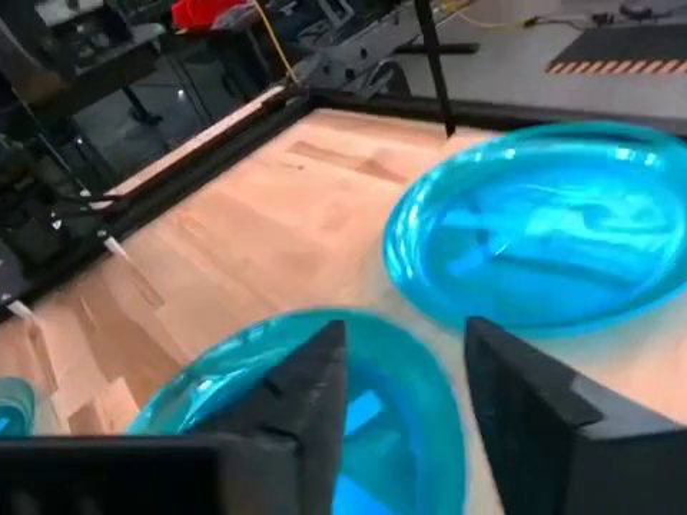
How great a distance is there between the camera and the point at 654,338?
0.563ft

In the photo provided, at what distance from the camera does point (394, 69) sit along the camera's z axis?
562 mm

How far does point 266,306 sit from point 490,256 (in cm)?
18.4

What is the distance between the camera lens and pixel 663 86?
74.31 inches

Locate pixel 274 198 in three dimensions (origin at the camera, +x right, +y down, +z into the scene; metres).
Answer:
(-0.070, -0.061, 0.482)

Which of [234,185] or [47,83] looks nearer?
[47,83]

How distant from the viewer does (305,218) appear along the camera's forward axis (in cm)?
43.0

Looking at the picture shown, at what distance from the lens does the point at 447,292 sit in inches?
8.59

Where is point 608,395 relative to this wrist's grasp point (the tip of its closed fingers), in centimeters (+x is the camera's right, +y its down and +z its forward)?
(2.4, 0.2, -4.1)

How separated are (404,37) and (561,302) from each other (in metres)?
3.70

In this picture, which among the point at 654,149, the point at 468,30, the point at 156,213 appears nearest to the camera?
the point at 654,149

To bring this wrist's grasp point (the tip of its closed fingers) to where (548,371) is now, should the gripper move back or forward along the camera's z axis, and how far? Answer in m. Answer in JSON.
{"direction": "back", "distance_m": 0.033}

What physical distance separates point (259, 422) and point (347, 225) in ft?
1.11

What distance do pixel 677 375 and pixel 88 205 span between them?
23.44 inches

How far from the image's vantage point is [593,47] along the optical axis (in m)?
2.39

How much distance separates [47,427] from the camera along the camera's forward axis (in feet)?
1.12

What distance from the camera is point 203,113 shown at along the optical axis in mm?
3250

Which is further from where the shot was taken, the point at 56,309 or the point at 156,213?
the point at 156,213

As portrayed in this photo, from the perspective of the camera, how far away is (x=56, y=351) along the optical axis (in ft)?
1.35

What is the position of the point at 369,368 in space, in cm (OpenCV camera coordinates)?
(1.2, 4.7, 19.9)

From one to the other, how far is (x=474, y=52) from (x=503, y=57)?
26.6 centimetres

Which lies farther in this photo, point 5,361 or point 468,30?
point 468,30

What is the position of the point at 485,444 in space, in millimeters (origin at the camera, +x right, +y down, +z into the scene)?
(28, 36, 90)

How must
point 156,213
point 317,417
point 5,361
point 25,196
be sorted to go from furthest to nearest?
point 156,213 > point 25,196 > point 5,361 > point 317,417

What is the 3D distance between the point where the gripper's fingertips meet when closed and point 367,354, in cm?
9.7

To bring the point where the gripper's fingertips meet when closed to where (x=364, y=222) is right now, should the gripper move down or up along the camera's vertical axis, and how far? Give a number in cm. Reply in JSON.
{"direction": "up", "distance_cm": 4.8}

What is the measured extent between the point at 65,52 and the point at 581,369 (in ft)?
0.91
